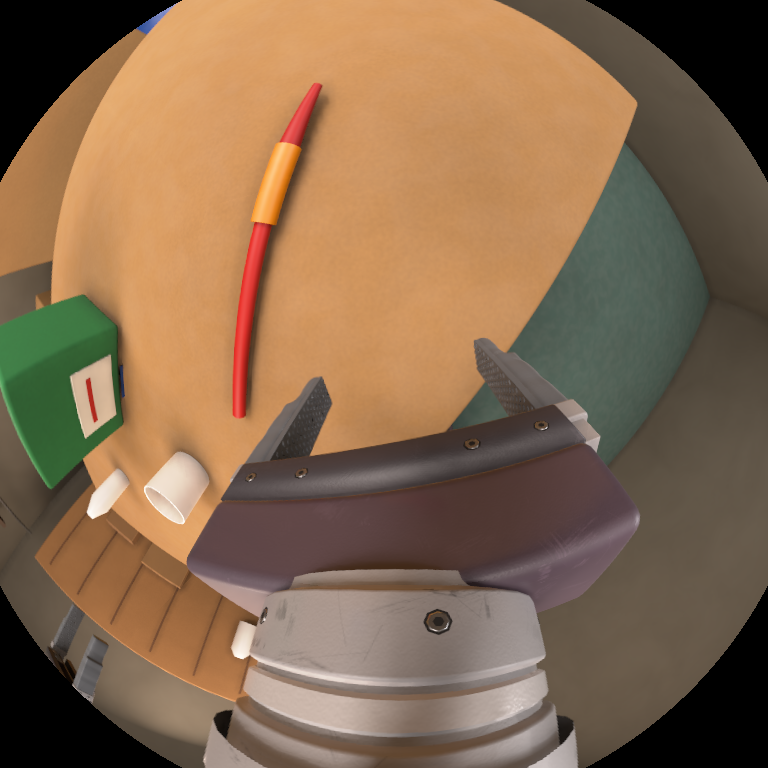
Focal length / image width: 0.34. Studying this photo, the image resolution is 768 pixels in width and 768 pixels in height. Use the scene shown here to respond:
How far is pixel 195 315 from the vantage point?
9.65 inches

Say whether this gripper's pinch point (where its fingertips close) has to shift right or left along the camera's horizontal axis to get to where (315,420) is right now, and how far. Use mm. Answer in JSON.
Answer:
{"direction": "left", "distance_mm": 55}

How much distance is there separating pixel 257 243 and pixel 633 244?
148.9 centimetres

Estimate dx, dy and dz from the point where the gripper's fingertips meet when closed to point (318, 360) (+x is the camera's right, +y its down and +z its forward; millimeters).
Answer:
(-79, -16, 78)

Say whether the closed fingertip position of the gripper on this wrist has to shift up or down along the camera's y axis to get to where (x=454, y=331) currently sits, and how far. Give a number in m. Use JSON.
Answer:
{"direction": "up", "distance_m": 0.043}

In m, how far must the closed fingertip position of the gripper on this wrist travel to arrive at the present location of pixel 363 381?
0.092

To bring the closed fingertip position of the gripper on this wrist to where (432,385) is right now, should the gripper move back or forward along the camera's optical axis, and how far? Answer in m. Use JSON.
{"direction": "forward", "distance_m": 0.084}

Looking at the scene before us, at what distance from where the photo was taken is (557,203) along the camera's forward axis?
0.177 meters

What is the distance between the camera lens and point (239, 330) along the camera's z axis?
9.13 inches

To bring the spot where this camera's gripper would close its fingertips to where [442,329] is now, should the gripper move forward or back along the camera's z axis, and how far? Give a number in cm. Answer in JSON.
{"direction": "forward", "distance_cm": 5.8}

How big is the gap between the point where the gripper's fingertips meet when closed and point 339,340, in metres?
0.094

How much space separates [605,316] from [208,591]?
8.013 ft

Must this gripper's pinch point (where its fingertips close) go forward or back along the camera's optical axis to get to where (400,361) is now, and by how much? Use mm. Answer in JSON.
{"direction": "forward", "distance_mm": 75}

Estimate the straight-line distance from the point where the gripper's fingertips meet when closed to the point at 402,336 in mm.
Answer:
74

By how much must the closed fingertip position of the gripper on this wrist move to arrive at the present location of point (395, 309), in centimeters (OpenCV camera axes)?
(0.0, -6.2, 5.3)

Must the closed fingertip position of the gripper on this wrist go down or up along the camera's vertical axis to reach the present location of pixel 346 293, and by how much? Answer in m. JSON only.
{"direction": "up", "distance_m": 0.077}

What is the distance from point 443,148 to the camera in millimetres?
167

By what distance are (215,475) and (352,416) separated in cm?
28.4

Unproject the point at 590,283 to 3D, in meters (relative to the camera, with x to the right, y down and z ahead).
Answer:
(0.891, -0.434, 0.822)

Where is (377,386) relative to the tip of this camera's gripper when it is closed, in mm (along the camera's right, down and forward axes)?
(-18, 10, 88)
